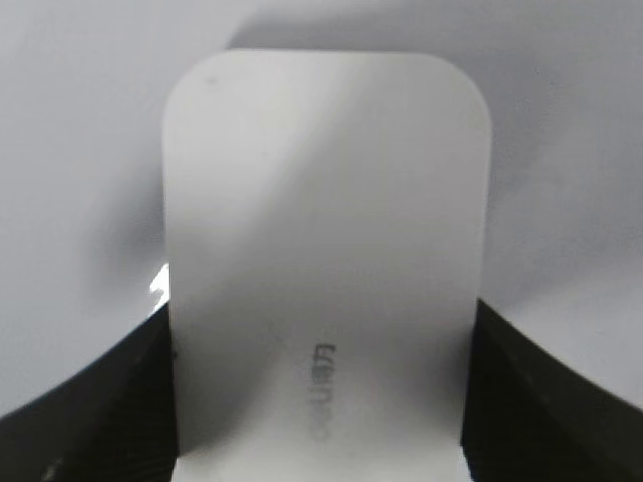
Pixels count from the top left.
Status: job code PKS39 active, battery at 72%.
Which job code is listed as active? PKS39
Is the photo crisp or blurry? Blurry
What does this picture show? A pale, smooth object with rounded corners is seen up close against a greyish background, with dark shapes at the lower left and lower right.
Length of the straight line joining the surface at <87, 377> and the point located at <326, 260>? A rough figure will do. 46 mm
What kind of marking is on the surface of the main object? Small grey printed lettering
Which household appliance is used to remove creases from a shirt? An iron
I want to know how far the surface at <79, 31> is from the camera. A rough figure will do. 124 mm
